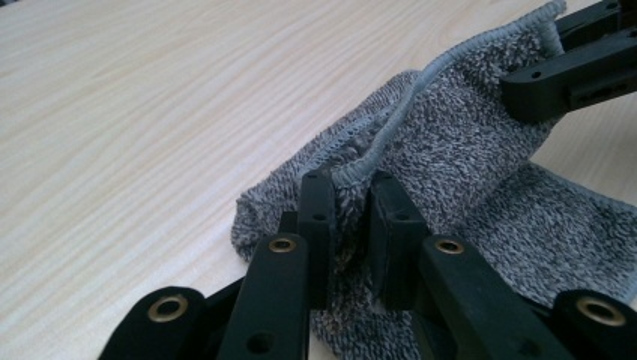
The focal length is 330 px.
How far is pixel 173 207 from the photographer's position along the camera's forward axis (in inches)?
6.79

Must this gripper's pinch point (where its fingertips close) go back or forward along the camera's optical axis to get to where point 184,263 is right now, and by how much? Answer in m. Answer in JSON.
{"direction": "forward", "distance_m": 0.042}

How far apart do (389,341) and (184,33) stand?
0.895 ft

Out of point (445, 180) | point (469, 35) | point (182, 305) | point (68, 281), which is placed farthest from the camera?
point (469, 35)

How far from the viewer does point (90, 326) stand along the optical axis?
0.140 meters

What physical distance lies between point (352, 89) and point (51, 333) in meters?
0.205

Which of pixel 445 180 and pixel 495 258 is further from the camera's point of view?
pixel 495 258

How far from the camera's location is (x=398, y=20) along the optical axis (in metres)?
0.270

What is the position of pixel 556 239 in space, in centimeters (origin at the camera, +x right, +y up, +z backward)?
(10.0, -2.5, -13.6)

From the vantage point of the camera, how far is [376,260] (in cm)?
8.1

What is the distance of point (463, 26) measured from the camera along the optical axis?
0.263 meters

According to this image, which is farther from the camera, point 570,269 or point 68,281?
point 68,281

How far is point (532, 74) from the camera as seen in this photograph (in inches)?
4.03

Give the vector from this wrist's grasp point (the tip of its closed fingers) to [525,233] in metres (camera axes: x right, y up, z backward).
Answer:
(0.080, -0.016, -0.027)

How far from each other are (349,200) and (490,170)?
0.156ft

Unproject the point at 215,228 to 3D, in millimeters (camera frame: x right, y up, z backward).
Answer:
(-52, -25, -165)

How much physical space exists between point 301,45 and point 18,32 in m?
0.244

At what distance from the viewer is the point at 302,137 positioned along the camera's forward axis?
0.651ft

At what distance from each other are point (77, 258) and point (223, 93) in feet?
0.423

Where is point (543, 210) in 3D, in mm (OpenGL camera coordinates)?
(103, -14, -148)

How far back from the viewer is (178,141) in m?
0.199

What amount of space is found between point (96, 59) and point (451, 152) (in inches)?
10.82

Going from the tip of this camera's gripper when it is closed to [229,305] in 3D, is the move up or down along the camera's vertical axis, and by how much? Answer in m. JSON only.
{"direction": "down", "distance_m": 0.018}

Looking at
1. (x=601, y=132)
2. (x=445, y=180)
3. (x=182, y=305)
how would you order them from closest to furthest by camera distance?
(x=182, y=305)
(x=445, y=180)
(x=601, y=132)

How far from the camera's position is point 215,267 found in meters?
0.153

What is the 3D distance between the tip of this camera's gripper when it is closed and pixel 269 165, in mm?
84

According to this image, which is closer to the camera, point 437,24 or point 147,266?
point 147,266
